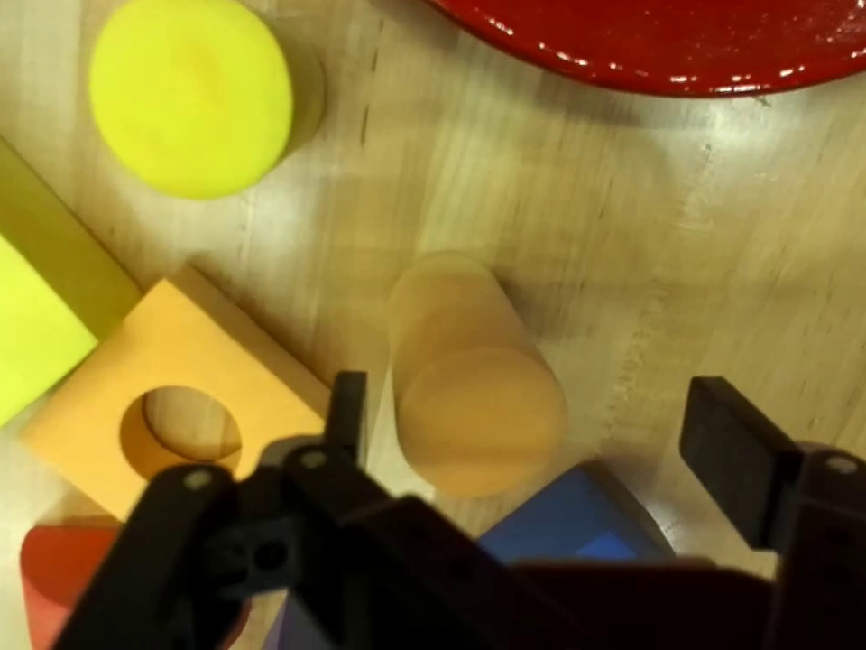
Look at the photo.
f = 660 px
<question>Which side of the image would the yellow cylinder located at (189, 98) move toward on its way to the upright tan cylinder located at (483, 425), the left or the right?</question>
<answer>right</answer>
<question>Does the upright tan cylinder located at (483, 425) measure wider than 5 cm?</question>
<answer>no</answer>
<question>Which direction, right or left, gets the upright tan cylinder located at (483, 425) over to the orange block located at (167, 348)?</question>
<answer>left</answer>
<question>Which vertical direction in the frame gets the yellow cylinder located at (189, 98) over to the orange block located at (167, 348)?</question>
<answer>down</answer>
<question>Up or down in the image: which way must the upright tan cylinder located at (483, 425) move to reach the yellow cylinder located at (189, 98)?</question>
<answer>up</answer>
